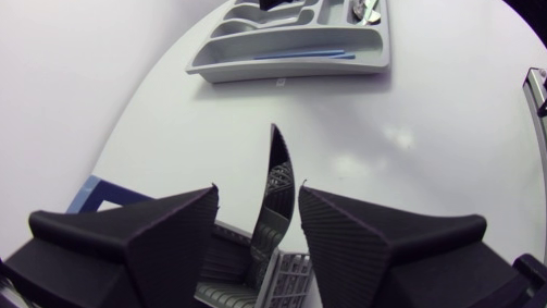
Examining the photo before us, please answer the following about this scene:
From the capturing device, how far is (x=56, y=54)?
0.404m

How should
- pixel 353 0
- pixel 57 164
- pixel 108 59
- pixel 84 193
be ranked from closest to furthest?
pixel 84 193
pixel 353 0
pixel 57 164
pixel 108 59

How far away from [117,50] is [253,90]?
49.2 cm

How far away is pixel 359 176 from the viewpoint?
26.6cm

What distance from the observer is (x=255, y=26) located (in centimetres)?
46.1

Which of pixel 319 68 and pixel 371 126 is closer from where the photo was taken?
pixel 371 126

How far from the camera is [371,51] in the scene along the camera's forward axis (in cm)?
33.9

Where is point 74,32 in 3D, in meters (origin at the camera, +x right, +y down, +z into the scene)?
(-0.530, -0.311, 0.435)

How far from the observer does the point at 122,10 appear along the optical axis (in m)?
0.549

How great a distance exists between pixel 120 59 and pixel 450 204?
0.810m

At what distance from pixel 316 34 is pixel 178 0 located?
0.668 metres

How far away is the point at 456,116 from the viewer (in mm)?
240

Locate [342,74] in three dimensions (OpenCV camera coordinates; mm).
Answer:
(102, -114, 338)

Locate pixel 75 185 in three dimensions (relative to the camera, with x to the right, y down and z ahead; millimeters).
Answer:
(-526, 102, 504)

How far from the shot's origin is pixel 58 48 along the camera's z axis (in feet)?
1.330

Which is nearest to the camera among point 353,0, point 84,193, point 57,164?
point 84,193

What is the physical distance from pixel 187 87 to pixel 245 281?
42.2cm

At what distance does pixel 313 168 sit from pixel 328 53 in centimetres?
19.7

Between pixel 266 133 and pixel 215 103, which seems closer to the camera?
pixel 266 133

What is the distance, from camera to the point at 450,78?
0.862ft

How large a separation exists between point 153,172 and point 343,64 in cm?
36.5

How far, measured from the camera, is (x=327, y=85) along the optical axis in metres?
0.347

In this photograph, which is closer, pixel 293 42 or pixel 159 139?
pixel 293 42
